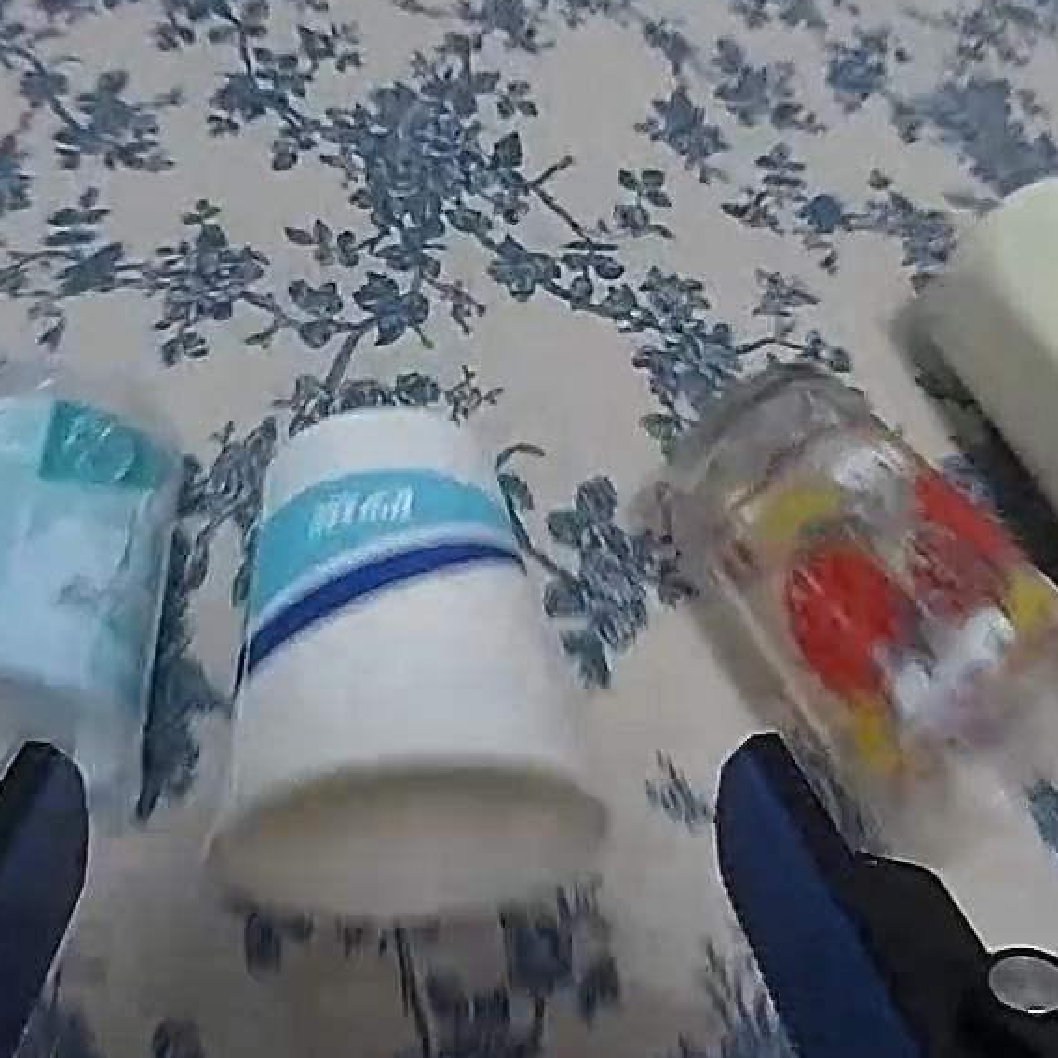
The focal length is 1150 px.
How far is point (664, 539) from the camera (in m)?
0.277
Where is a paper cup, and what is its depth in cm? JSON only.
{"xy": [399, 671], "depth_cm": 18.5}
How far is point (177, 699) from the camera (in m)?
0.244
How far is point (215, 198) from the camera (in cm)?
34.1
